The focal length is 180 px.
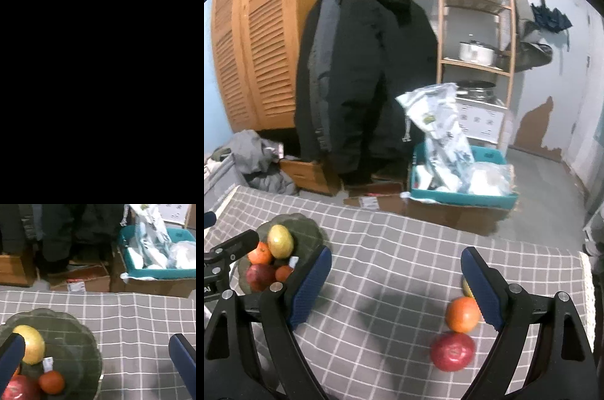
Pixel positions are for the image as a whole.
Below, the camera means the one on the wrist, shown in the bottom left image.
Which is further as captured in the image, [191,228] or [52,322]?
[191,228]

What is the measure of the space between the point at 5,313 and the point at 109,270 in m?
0.568

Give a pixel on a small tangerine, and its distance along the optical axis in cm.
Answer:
[51,382], 27.5 cm

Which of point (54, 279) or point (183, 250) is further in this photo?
point (54, 279)

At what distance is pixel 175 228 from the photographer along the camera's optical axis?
2.326ft

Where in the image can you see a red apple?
(20,392)

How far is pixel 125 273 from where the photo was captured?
1.901 feet

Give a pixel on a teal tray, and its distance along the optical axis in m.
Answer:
(165, 267), 0.602 m

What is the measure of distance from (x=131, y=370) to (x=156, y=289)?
15.00 inches

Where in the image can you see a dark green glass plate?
(75, 343)

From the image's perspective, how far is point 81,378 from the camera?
1.034ft

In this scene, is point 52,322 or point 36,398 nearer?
point 36,398

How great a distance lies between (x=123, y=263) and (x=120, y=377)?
1.360ft

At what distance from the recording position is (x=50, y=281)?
824mm

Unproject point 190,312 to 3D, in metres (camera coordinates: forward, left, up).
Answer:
(0.411, -0.241, -0.033)

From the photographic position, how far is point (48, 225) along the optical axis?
499mm

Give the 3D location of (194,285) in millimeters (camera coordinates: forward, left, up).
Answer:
(626, -386, 58)

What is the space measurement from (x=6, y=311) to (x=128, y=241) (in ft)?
1.755

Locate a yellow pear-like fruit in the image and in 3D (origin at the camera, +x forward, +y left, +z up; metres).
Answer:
(31, 344), at (0.297, 0.120, -0.079)

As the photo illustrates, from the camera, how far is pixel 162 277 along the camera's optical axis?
1.864 feet

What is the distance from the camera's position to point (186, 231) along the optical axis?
70.5 centimetres

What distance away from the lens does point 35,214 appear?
1.619 feet
